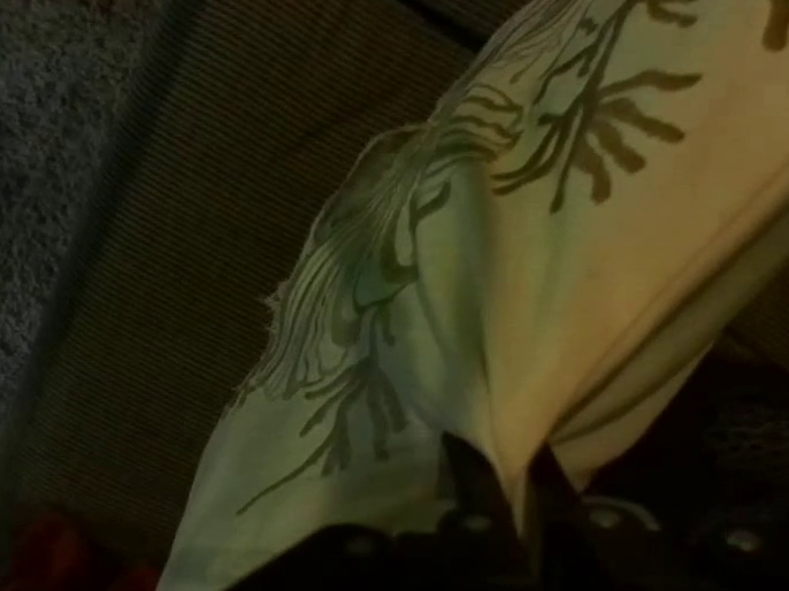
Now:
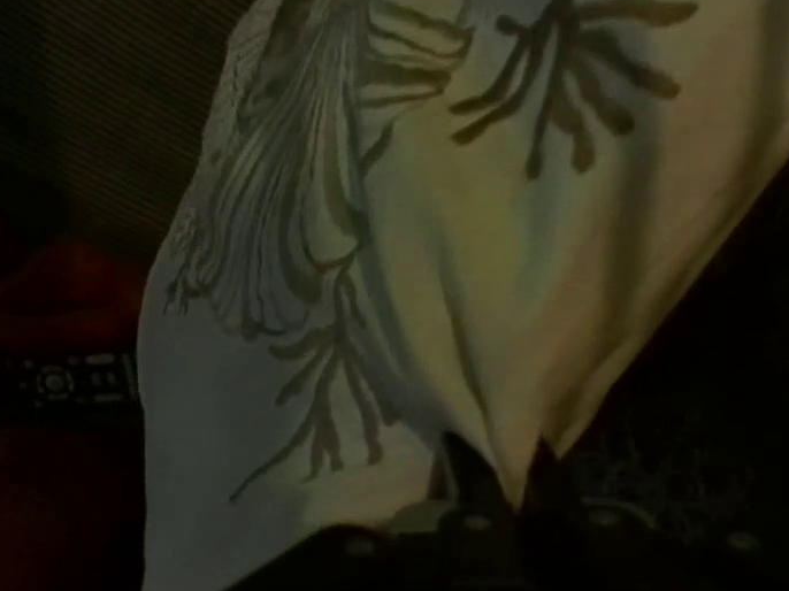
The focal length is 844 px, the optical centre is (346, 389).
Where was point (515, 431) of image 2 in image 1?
moved
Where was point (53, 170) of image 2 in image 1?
[132, 513]
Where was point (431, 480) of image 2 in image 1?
moved
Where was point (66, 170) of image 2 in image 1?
[141, 512]
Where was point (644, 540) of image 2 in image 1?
on the gripper
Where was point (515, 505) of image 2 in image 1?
on the gripper
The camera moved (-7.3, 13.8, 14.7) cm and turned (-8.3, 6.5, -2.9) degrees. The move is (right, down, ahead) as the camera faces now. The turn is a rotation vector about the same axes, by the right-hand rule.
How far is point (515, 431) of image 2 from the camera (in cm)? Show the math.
Match in image 1: it moved, so can't triangulate
Depth: about 15.0 cm
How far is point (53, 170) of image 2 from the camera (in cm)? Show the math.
Match in image 1: (132, 513)
Lens distortion: small
Without the rotation = (132, 513) rotated by (8.3, -6.5, 2.9) degrees = (26, 378)
Shift in y = 378 - 170 = 208 px
Pixels from centre = 378 - 389 = -11 px
Depth = (focal length * move down - pixels from centre * move ahead) / shift = (844 * 13.8 - (-11) * 14.7) / 208 = (11647.2 - (-161.7)) / 208 = 11808.9 / 208 = 56.8 cm
